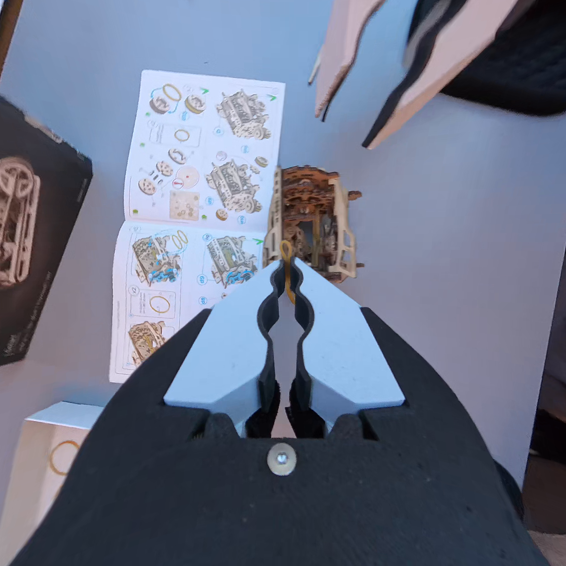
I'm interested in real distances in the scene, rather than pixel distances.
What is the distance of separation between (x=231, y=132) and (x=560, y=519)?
643mm

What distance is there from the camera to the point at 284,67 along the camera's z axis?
0.253 meters

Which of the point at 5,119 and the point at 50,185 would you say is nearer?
the point at 5,119

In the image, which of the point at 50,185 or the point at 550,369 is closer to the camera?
the point at 50,185

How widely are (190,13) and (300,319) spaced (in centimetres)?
33.6

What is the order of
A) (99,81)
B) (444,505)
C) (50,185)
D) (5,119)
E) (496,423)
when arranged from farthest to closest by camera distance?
(99,81) > (496,423) > (50,185) > (5,119) > (444,505)

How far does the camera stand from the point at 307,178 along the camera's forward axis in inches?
7.32

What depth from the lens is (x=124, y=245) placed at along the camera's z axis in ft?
0.783

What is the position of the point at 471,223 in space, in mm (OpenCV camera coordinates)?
(186, -59, 243)

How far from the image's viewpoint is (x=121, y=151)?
0.250m

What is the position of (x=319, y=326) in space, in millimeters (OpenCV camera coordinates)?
(13, 15, 87)

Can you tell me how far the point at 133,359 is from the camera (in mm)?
241

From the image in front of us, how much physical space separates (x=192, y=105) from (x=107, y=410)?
0.928ft

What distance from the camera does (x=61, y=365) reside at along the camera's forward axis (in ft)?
0.797

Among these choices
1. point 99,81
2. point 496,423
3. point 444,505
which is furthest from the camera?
point 99,81

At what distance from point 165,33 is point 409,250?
32.4 centimetres

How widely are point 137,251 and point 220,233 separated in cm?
7.7

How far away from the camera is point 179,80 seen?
25.3 centimetres

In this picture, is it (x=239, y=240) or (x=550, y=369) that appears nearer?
(x=239, y=240)

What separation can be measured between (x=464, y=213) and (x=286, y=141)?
19.0cm

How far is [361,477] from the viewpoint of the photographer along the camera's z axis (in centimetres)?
4.7

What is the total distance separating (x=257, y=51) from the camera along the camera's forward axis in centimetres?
25.4

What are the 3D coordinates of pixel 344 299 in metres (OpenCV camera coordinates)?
(0.025, 0.006, 0.100)
